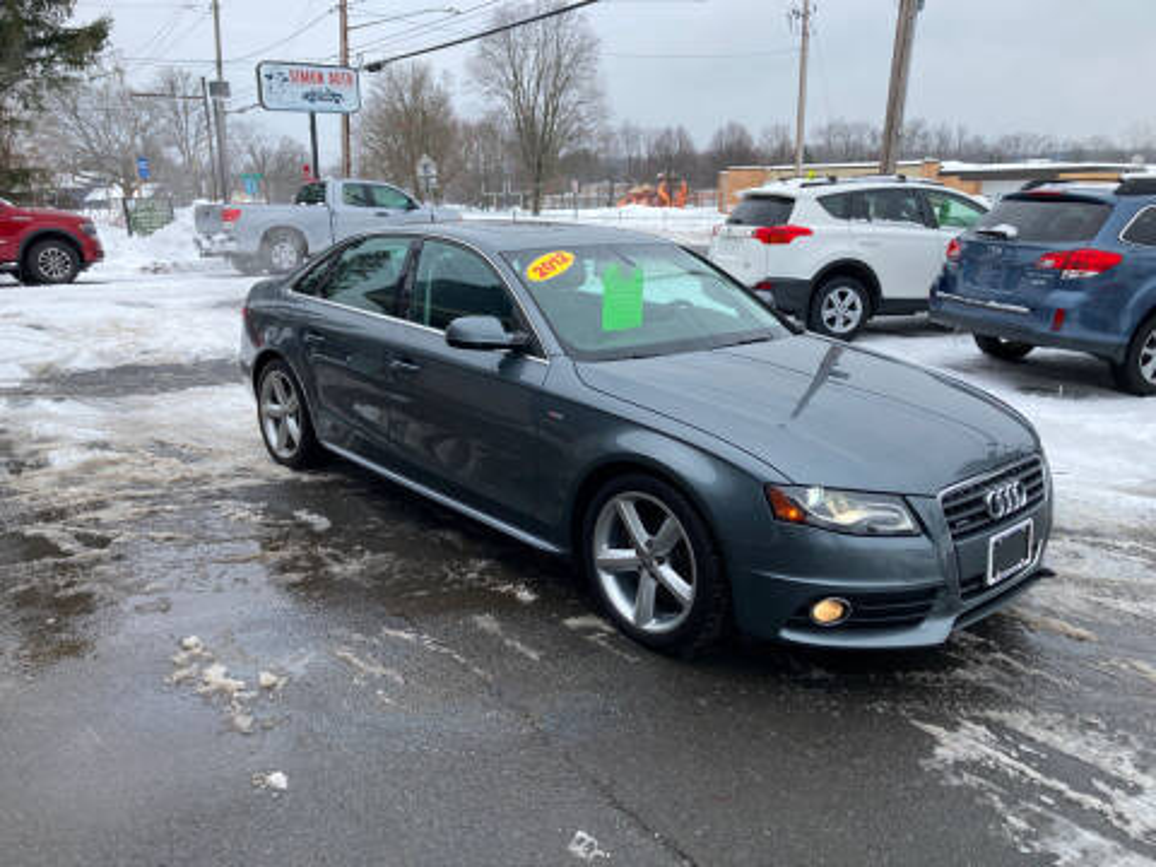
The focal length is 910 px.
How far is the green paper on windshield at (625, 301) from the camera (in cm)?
415.6
